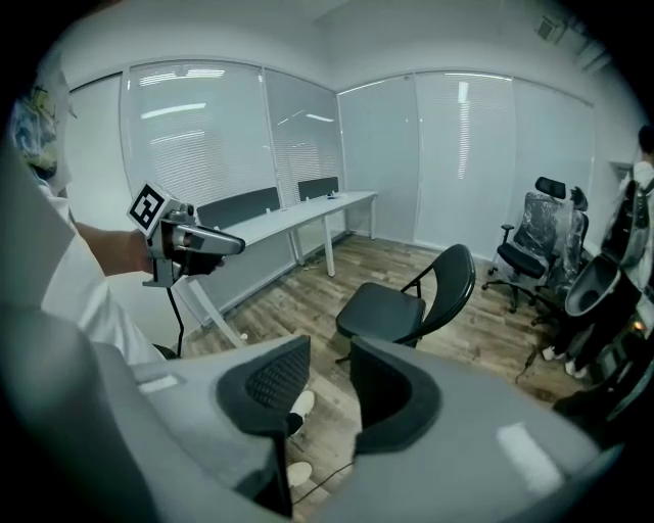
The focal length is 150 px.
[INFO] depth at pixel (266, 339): 1.07 m
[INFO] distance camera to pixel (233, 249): 0.21 m
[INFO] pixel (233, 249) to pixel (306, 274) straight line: 1.59 m
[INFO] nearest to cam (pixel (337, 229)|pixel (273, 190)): pixel (273, 190)
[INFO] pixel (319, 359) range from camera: 0.92 m
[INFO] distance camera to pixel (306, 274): 1.79 m
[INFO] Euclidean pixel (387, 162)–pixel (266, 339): 2.45 m
